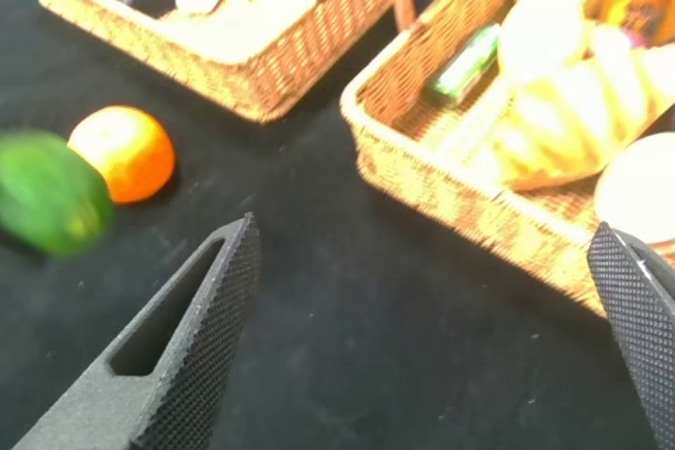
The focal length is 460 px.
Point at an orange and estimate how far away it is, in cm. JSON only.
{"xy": [123, 152], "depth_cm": 33.9}
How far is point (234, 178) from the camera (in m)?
0.373
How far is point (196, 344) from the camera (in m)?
0.088
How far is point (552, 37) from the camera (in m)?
0.324
